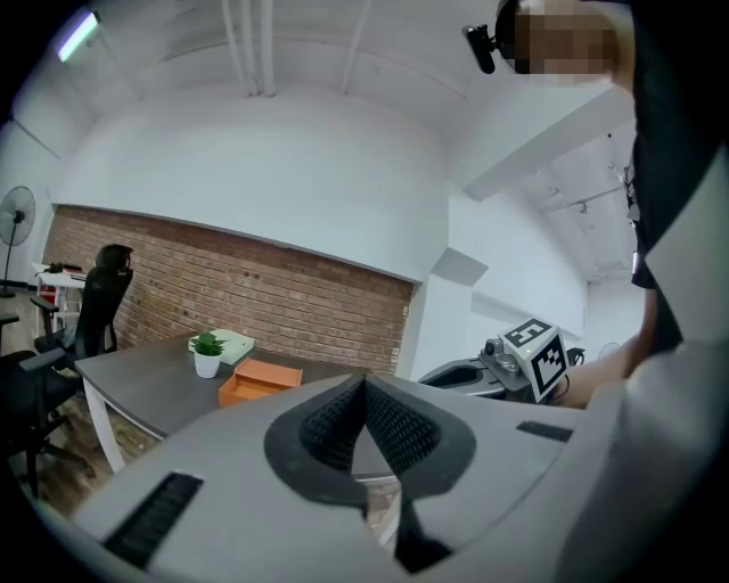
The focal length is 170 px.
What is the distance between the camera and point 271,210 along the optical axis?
94.3 centimetres

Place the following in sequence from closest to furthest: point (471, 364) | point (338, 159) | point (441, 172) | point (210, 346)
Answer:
point (471, 364) → point (210, 346) → point (338, 159) → point (441, 172)

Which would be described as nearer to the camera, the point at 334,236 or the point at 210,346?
the point at 210,346

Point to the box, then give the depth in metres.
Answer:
(261, 383), 0.543 metres

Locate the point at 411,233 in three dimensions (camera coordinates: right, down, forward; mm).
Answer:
(334, -409, 1178)

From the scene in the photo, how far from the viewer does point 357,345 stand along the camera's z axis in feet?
3.858

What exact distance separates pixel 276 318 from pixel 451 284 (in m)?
1.242

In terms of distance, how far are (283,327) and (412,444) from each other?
114.8 cm

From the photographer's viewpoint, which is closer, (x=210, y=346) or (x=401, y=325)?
(x=210, y=346)

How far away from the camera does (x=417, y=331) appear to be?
1117 millimetres

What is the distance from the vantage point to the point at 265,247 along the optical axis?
3.453 feet

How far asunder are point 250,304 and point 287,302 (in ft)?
0.831

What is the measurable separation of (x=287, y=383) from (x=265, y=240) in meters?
0.849

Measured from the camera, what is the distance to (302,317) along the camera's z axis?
1089mm

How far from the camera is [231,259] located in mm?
983

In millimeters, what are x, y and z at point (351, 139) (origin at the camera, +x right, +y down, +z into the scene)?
(-111, -1216, 1115)

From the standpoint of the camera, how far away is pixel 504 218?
1.459 m

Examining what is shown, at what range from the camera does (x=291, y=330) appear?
1062mm
